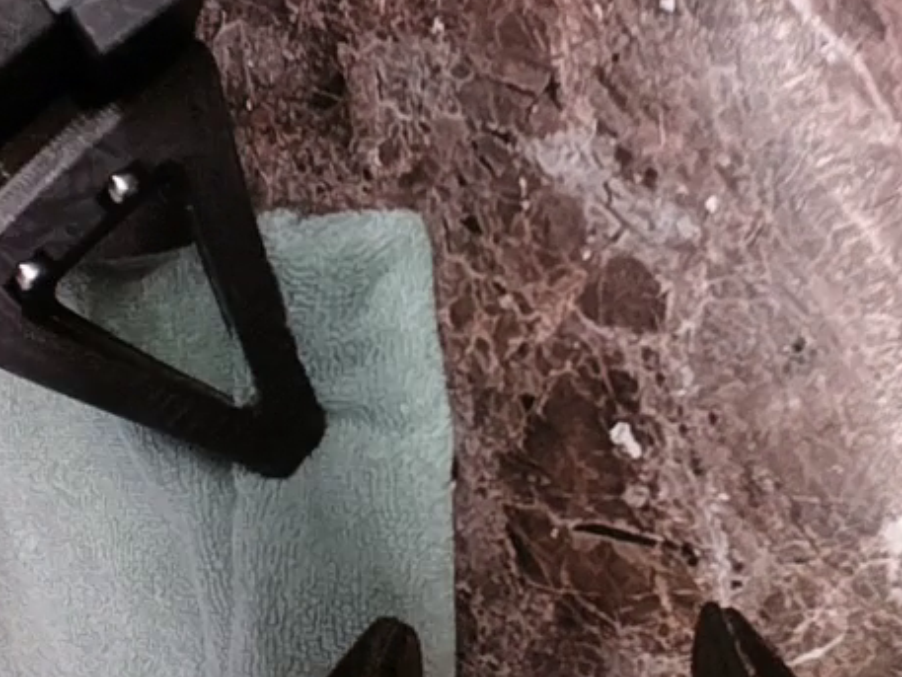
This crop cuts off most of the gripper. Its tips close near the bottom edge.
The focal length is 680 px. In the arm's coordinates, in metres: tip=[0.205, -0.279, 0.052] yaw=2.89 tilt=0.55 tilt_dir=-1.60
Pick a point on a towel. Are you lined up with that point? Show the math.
Towel: at (160, 599)
Where the gripper would land: (583, 569)
Gap right in the image ≈ -0.098 m
Gap up in the image ≈ -0.015 m
Image right, in the arm's axes = (cos(yaw), sin(yaw)) = (cos(2.89), sin(2.89)) = (-0.969, 0.249)
Image up, in the arm's axes = (-sin(yaw), cos(yaw)) = (-0.249, -0.969)
Move = gap right · image right + gap up · image up = -0.098 · (-0.969, 0.249) + (-0.015) · (-0.249, -0.969) = (0.099, -0.010) m
Target = tip + move = (0.205, -0.279) + (0.099, -0.010) = (0.304, -0.289) m
Length of the move = √(0.099² + (-0.010)²) = 0.100 m
Lined up (within 0.02 m)? 0.100 ≥ 0.02, so no
